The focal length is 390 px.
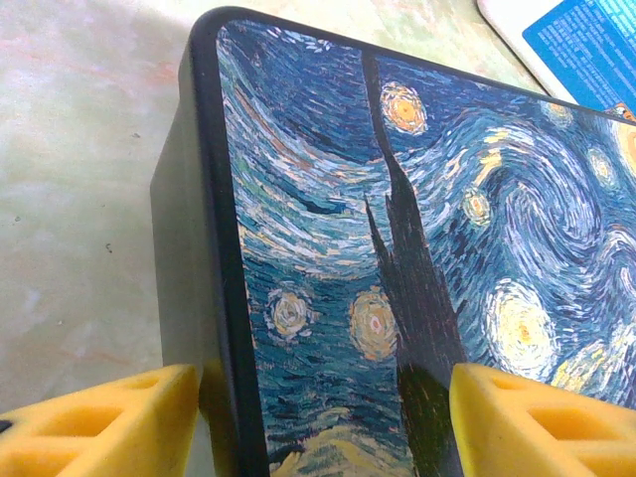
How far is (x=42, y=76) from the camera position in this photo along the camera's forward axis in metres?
0.14

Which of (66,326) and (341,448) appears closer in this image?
(341,448)

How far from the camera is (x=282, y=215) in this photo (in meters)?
0.09

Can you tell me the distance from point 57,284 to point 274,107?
0.319 ft

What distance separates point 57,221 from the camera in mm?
135

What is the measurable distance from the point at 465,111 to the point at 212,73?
0.08 meters

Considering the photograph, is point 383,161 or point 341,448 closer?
point 341,448

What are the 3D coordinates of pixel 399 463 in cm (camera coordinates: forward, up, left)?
(8.3, -4.8, -1.8)

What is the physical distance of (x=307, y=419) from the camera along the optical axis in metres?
0.08

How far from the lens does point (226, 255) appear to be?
0.258 ft

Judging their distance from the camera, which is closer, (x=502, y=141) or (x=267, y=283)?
(x=267, y=283)

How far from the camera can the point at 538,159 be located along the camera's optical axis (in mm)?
142

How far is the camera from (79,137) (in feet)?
0.48

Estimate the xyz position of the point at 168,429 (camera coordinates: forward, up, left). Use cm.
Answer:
(7.8, -3.8, 3.0)

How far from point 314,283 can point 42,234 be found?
104 millimetres

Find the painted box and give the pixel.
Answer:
(397, 248)

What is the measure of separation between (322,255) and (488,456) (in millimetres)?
51

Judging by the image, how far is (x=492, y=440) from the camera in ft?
0.24
